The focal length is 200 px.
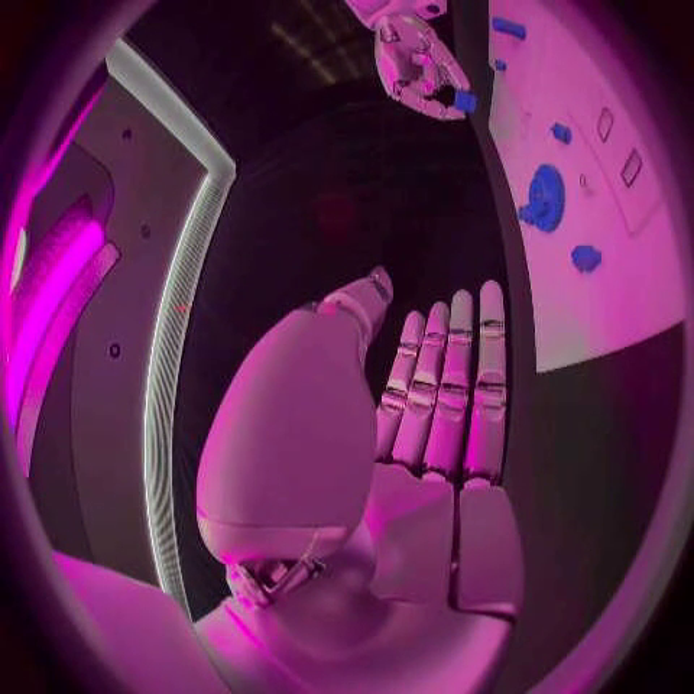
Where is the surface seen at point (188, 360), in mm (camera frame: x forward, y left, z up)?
(896, 927, -61)

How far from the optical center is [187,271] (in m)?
0.98

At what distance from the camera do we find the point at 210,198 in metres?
1.10

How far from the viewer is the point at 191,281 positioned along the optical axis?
989 mm

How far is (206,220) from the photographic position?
107.3 centimetres

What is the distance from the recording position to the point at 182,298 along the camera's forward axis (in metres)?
0.95

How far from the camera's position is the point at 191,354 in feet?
2.92

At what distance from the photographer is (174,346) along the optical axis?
0.90 meters

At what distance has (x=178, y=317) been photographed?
927 mm

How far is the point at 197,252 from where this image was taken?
102.4 centimetres
